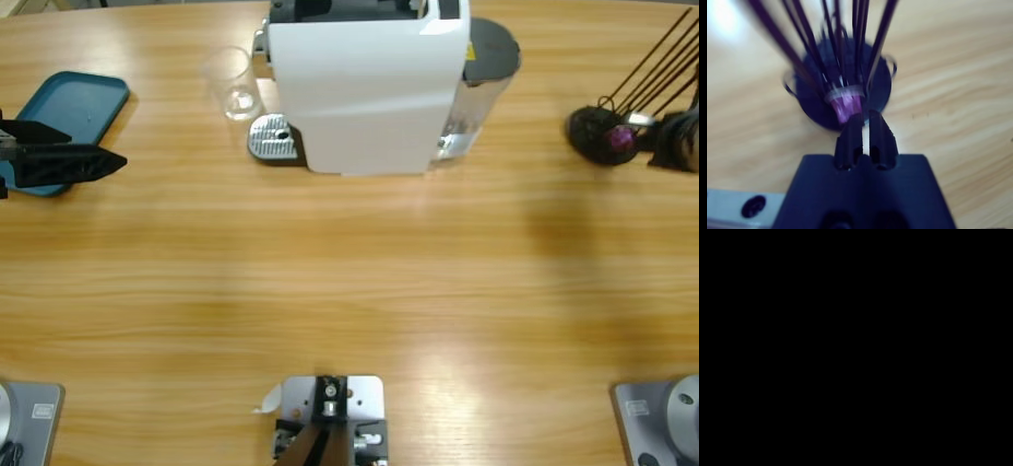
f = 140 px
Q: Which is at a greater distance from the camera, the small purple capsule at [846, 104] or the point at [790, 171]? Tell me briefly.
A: My answer is the point at [790, 171].
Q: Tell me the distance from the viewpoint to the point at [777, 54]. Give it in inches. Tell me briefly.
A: Roughly 6.5 inches from the viewpoint.
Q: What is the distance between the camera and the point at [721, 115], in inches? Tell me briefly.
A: Looks like 6.2 inches.
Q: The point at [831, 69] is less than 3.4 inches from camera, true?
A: no
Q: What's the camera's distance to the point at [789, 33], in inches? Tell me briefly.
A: Approximately 6.6 inches.
